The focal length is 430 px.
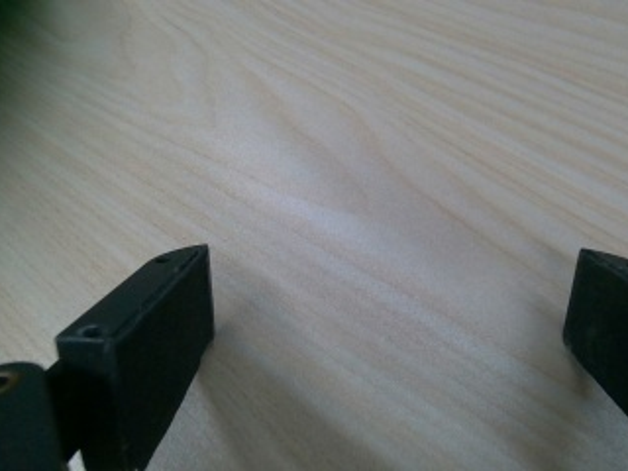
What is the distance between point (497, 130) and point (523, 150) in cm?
1.0

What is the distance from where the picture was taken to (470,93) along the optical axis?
13.8 centimetres

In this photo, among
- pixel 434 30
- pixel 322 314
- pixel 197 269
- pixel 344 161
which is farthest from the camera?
pixel 434 30

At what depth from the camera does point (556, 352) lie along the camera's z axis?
3.80 inches

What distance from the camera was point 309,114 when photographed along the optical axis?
0.138m

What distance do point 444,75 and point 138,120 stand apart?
10.2 centimetres

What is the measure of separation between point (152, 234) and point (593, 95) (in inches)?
5.70

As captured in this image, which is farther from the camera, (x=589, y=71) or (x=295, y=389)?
(x=589, y=71)

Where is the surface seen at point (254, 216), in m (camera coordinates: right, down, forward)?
(-0.016, -0.005, 0.121)

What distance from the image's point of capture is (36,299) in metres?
0.114

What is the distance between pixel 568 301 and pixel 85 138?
148mm

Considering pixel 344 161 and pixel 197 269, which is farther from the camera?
pixel 344 161

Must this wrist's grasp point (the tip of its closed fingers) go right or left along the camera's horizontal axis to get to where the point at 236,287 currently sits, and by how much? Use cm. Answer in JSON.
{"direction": "left", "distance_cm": 3.7}

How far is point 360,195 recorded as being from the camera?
122mm

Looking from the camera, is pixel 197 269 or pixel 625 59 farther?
pixel 625 59

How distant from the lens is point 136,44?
0.159m

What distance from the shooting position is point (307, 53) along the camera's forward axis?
15.1cm

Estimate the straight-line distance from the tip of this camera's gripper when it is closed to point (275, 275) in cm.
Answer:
2.8

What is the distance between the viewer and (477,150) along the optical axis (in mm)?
126

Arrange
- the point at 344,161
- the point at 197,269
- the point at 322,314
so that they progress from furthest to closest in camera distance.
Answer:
the point at 344,161 → the point at 322,314 → the point at 197,269

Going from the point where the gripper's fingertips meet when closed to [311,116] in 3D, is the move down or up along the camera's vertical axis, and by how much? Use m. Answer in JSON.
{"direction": "up", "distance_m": 0.045}

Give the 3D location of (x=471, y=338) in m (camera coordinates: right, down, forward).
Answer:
(0.038, 0.025, 0.100)

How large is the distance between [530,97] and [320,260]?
3.52 inches

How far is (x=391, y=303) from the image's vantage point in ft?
0.346

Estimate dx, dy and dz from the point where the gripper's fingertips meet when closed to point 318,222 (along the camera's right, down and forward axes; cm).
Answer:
(-1.6, -1.0, 0.7)

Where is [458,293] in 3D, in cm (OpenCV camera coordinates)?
(3.7, 1.5, 10.5)
